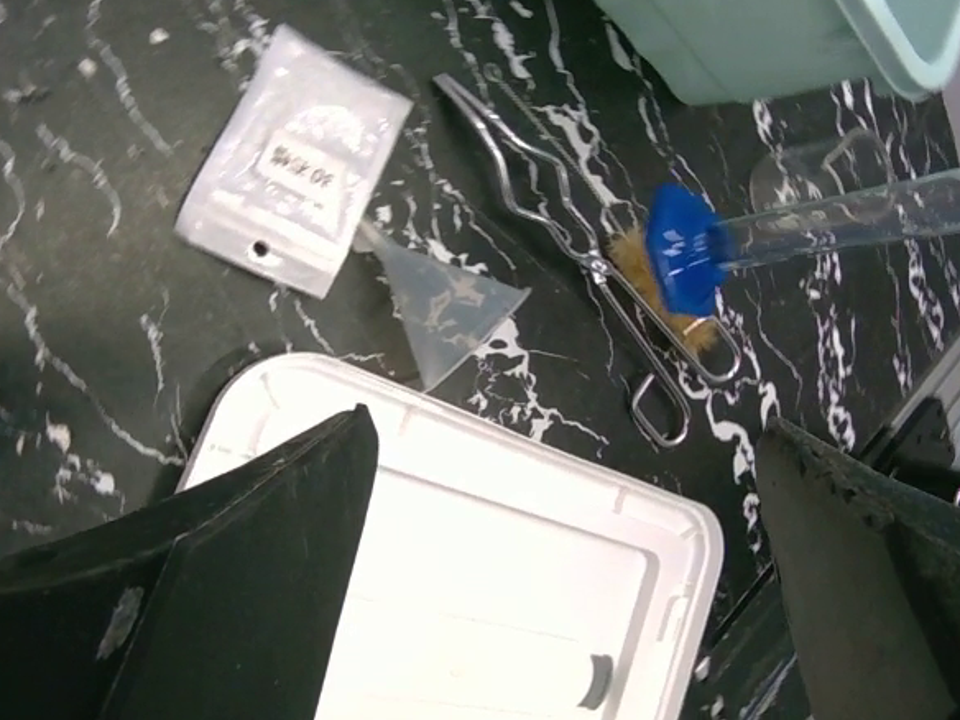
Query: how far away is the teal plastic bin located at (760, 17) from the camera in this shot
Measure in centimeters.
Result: 31.3cm.
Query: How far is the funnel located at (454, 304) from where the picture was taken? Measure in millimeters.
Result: 330mm.
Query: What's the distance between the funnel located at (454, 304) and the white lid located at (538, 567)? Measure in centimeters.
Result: 13.9cm.
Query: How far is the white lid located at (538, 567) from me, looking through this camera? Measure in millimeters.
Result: 358mm.
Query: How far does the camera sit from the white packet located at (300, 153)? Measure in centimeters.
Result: 27.6cm.
